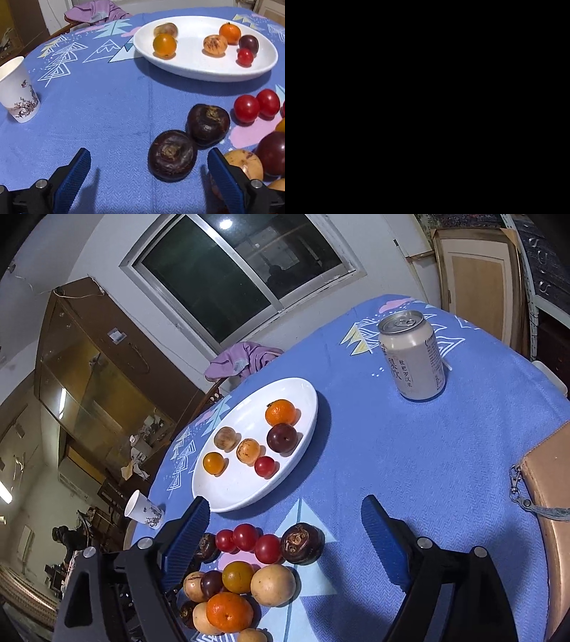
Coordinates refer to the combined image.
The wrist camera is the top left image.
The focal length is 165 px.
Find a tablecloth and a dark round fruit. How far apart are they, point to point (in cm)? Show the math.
Tablecloth: at (103, 107), depth: about 20.4 cm
Dark round fruit: at (172, 158), depth: about 12.4 cm
Difference across the image: about 8.6 cm
Depth difference = 20.4 - 12.4 = 8.0 cm
Total distance = sqrt(difference across the image^2 + depth difference^2) = sqrt(8.6^2 + 8.0^2) = 11.7 cm
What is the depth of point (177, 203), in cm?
11.5
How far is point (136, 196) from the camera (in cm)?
12.3
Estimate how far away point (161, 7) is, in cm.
118.1
